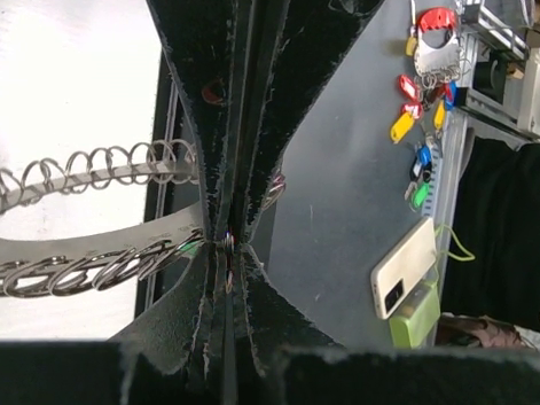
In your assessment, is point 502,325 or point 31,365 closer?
point 31,365

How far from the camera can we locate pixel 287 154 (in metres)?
0.504

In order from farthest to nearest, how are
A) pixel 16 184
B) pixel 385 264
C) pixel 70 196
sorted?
1. pixel 385 264
2. pixel 70 196
3. pixel 16 184

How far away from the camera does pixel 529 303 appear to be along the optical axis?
38.36 inches

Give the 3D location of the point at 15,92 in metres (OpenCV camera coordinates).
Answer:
(-0.160, -0.069, 0.301)

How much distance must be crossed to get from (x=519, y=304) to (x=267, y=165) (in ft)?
3.337

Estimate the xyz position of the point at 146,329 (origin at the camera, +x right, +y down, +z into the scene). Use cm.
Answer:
(-2.1, 2.1, 8.2)

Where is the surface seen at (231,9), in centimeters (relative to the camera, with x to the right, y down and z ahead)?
(-0.6, -3.1, 8.0)

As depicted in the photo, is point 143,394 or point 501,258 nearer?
point 143,394

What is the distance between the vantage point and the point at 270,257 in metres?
0.506

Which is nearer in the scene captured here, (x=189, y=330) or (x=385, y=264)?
(x=189, y=330)

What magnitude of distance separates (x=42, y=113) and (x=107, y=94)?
0.161 ft

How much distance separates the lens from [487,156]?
104.4 centimetres

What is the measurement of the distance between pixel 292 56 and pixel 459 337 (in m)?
0.939

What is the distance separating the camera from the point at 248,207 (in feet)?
0.391

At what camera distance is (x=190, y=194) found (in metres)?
0.395

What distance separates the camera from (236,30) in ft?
0.274

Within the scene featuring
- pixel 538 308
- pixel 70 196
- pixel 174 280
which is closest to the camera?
pixel 70 196

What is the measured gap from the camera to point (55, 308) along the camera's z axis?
0.341m

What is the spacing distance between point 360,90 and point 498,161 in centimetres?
57.9

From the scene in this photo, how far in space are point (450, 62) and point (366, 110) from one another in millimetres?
229

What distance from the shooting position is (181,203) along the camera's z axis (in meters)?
0.396

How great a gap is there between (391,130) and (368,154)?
0.059 metres
